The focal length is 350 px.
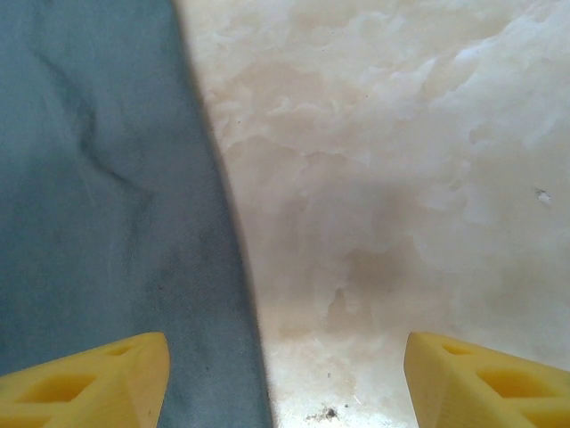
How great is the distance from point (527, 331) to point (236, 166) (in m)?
0.144

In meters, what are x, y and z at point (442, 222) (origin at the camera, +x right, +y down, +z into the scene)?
(0.067, 0.002, 0.149)

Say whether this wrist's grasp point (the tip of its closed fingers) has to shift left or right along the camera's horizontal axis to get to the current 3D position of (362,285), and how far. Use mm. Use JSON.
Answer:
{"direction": "right", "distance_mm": 33}

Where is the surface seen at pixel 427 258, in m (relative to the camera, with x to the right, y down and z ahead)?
(0.061, 0.017, 0.149)

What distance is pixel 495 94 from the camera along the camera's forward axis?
0.151 m

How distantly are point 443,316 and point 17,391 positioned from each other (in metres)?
0.141

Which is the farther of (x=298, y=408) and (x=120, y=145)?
(x=120, y=145)

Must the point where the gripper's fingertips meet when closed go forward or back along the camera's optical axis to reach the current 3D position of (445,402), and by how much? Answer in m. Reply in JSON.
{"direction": "back", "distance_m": 0.021}

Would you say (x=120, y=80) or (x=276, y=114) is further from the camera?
(x=120, y=80)

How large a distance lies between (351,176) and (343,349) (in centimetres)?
7.7

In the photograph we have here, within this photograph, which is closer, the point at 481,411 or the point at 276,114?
the point at 481,411

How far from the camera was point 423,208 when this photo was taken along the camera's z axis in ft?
0.498

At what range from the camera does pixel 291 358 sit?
0.156m

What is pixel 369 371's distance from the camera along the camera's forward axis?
0.148 metres

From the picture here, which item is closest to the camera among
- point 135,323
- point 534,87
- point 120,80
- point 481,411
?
point 481,411

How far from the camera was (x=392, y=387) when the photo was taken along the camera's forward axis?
145 mm

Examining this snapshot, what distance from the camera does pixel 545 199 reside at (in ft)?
0.463

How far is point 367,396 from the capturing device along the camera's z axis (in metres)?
0.147

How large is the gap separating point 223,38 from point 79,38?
0.094 meters

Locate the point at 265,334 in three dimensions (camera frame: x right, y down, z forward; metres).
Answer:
(-0.009, 0.053, 0.160)

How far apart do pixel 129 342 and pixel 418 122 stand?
0.142 m

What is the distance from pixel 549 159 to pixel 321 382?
134 millimetres

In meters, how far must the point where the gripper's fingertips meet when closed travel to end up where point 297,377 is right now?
0.071

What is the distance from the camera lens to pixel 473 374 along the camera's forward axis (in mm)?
68

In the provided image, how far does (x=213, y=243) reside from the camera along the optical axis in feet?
0.552

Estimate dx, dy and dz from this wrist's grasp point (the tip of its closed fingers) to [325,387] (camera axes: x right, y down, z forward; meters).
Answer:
(0.017, 0.038, 0.058)

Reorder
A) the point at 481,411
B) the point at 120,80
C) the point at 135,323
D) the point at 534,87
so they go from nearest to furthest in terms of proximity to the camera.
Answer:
the point at 481,411 → the point at 534,87 → the point at 135,323 → the point at 120,80
